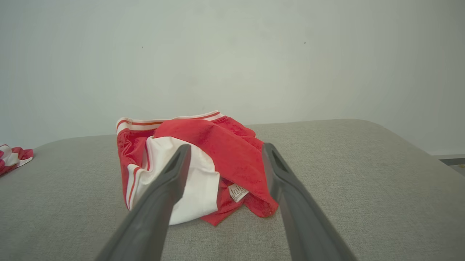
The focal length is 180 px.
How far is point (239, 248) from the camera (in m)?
0.189
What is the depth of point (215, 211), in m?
0.215
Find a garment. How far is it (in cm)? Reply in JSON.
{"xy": [225, 143], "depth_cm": 22.4}
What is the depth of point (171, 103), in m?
0.687
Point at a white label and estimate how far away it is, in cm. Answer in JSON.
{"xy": [238, 192], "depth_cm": 22.2}
